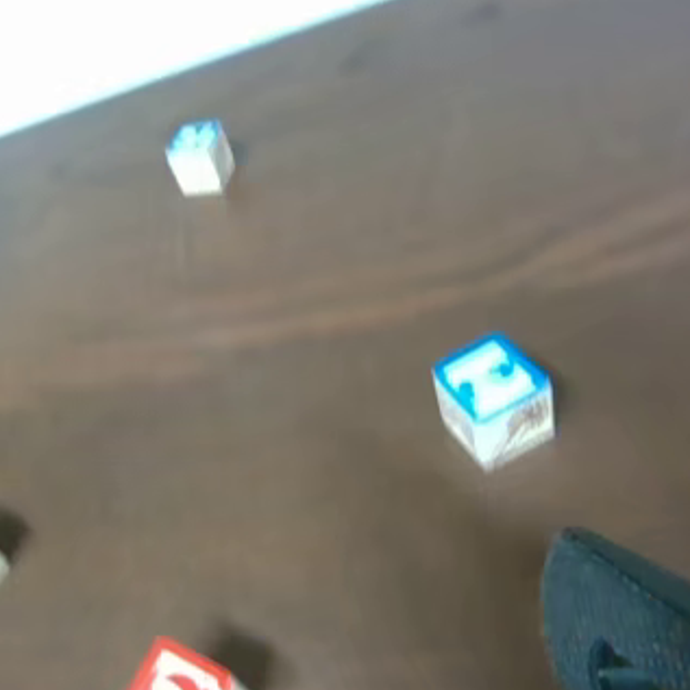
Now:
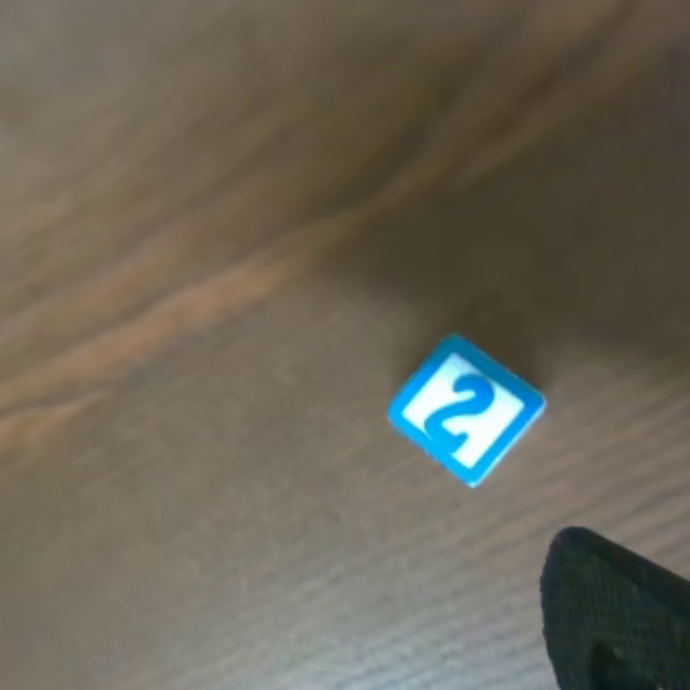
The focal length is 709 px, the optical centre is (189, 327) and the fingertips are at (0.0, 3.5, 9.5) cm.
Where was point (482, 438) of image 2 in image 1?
[495, 399]
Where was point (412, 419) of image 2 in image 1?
[446, 372]
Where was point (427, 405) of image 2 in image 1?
[462, 367]
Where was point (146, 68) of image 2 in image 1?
[352, 190]
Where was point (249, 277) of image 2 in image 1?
[368, 309]
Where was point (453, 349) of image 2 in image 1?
[495, 339]
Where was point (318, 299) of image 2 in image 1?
[414, 330]
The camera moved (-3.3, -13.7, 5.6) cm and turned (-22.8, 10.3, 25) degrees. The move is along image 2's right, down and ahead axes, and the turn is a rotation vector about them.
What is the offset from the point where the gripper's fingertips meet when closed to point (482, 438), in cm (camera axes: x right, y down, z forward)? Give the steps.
Match in image 1: (495, 399)
Lens distortion: small
With the camera's turn undone = (495, 399) rotated by (22.8, -10.3, -25) degrees = (312, 9)
Disparity in y = 9 - 438 = -429 px
Pixels from centre = 9 - 327 = -318 px
Depth = (focal length * move down - pixels from centre * move ahead) / disparity = (709 * (-13.7) - (-318) * 5.6) / (-429) = (-9713.3 - (-1780.8)) / (-429) = -7932.5 / (-429) = 18.5 cm
Right of the camera = (x - centre x) * depth / focal length = (482 - 189) * 18.5 / 709 = 7.6 cm
Down from the camera = (y - centre y) * depth / focal length = (438 - 327) * 18.5 / 709 = 2.9 cm
Offset = (right, down, depth) - fingertips = (7.6, 2.9, 18.5) - (0.0, 3.5, 9.5) = (7.6, -0.6, 9.0) cm
Between the fingers? no
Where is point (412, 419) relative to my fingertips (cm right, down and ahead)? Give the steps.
Match in image 1: (446, 372)
Lens distortion: small
With the camera's turn undone = (446, 372) rotated by (22.8, -10.3, -25) degrees = (258, 1)
Disparity in y = 1 - 419 = -418 px
Pixels from centre = 1 - 327 = -326 px
Depth = (focal length * move down - pixels from centre * move ahead) / disparity = (709 * (-13.7) - (-326) * 5.6) / (-418) = (-9713.3 - (-1825.6)) / (-418) = -7887.7 / (-418) = 18.9 cm
Right of the camera = (x - centre x) * depth / focal length = (412 - 189) * 18.9 / 709 = 5.9 cm
Down from the camera = (y - centre y) * depth / focal length = (419 - 327) * 18.9 / 709 = 2.5 cm
Offset = (right, down, depth) - fingertips = (5.9, 2.5, 18.9) - (0.0, 3.5, 9.5) = (5.9, -1.0, 9.4) cm
Between the fingers? no
